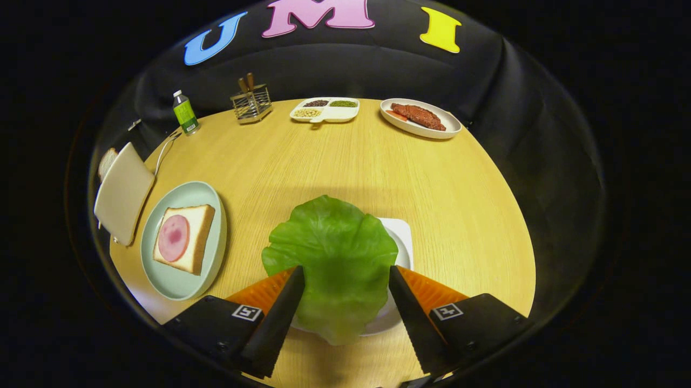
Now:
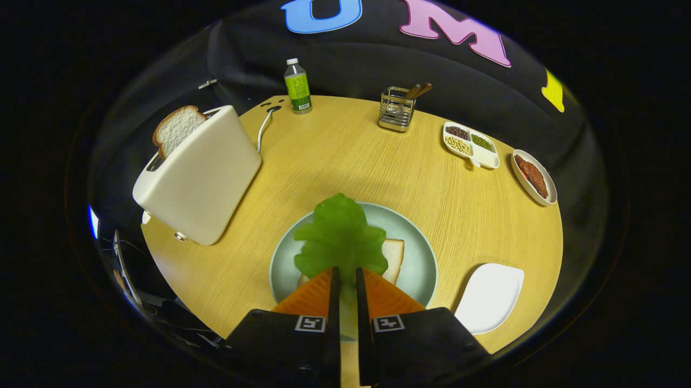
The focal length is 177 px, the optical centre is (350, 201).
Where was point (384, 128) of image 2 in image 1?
[243, 124]
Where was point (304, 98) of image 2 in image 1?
[190, 121]
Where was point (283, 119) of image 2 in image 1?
[177, 143]
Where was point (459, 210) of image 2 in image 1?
[283, 168]
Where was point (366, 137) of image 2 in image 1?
[225, 136]
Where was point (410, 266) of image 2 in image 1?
[215, 228]
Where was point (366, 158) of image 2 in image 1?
[216, 152]
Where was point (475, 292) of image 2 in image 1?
hidden
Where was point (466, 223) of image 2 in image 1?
[289, 178]
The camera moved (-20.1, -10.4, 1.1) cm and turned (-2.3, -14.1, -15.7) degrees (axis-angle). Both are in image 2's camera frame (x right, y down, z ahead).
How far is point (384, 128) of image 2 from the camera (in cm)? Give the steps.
Match in image 1: (243, 124)
Lens distortion: too large to triangulate
Depth: about 40.1 cm
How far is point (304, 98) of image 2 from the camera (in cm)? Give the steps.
Match in image 1: (190, 121)
Lens distortion: too large to triangulate
Depth: about 41.4 cm
